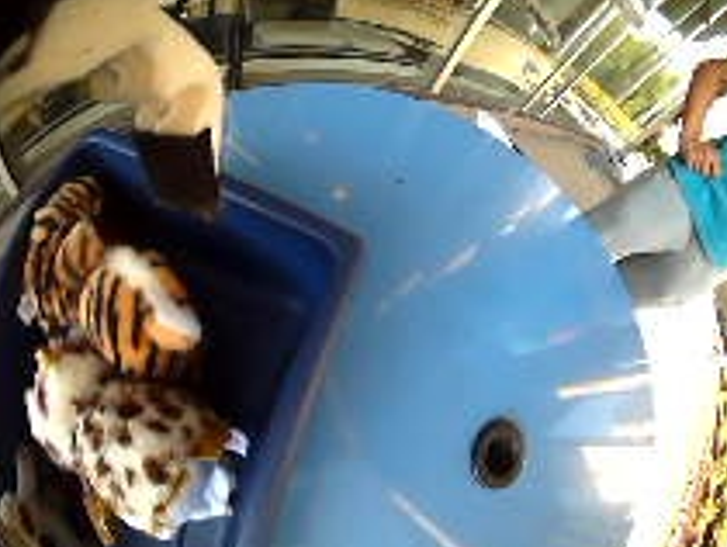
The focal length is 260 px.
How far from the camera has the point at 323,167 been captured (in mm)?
288

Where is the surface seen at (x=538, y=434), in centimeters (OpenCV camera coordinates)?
(19.4, 18.3, 22.1)

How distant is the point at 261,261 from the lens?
0.187m

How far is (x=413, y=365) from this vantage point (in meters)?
0.223

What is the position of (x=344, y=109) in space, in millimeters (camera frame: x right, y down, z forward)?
(-34, -238, 347)

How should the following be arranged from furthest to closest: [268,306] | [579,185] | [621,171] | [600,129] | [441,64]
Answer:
[600,129] > [621,171] > [579,185] > [441,64] > [268,306]

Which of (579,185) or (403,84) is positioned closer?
(403,84)

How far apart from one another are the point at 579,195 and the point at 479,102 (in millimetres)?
1302

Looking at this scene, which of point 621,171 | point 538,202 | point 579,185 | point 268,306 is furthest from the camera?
point 621,171

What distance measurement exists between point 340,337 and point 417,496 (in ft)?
0.508

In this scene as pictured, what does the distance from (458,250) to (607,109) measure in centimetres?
511.2

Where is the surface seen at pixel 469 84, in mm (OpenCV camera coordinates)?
(787, -1543, 1724)

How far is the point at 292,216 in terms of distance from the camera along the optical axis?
0.472 feet

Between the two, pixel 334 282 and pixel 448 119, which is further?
pixel 448 119

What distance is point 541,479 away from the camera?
0.650 feet

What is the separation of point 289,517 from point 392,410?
124 mm

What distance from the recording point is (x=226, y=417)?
0.166 m

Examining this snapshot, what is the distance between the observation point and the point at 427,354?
0.230 m

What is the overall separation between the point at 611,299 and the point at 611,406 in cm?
21.3

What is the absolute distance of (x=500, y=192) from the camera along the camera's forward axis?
0.363 m

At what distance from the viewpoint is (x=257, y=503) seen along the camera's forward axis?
8.0cm

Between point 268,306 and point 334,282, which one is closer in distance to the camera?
point 334,282

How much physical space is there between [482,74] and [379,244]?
2.730 m
